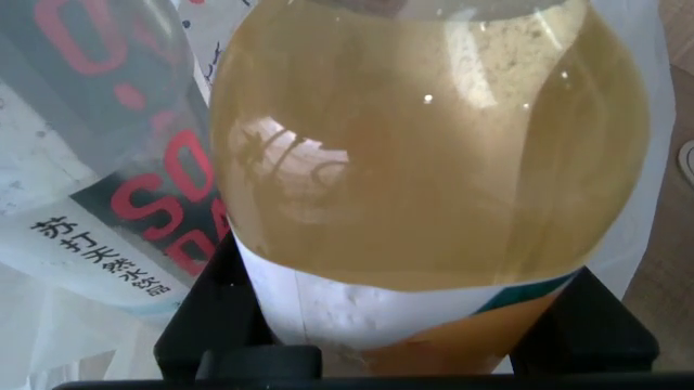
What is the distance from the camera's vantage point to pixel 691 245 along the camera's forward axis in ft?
0.610

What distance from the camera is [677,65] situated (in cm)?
26.3

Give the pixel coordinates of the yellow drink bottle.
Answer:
(434, 161)

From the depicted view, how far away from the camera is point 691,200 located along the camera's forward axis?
201mm
